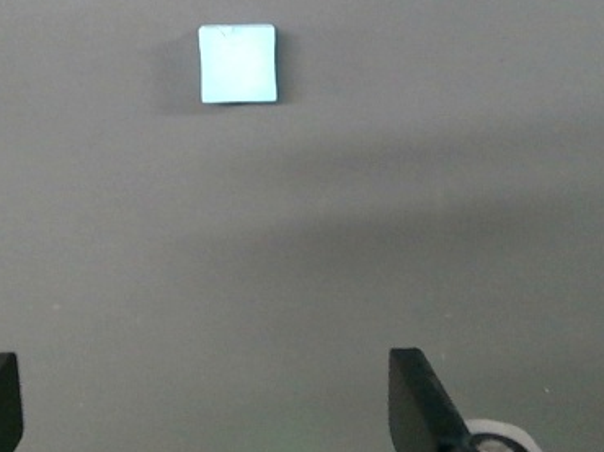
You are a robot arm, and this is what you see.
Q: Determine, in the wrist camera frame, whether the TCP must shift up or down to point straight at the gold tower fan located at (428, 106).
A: No gold tower fan in this image.
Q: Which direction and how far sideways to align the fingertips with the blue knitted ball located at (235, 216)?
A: No blue knitted ball visible.
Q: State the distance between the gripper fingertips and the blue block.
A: 36.1 centimetres.
